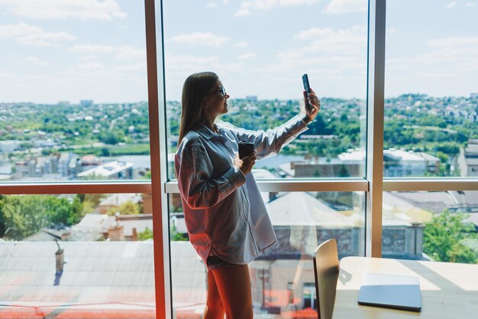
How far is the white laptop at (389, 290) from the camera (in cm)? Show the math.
Edges: (360, 287), (421, 295)
True size: about 23.4 cm
Size in pixels = sqrt((421 - 360)^2 + (295 - 287)^2) = 62 px
Focal length: about 440 px
Depth = focal length * true size / size in pixels = 440 * 23.4 / 62 = 166.1 cm
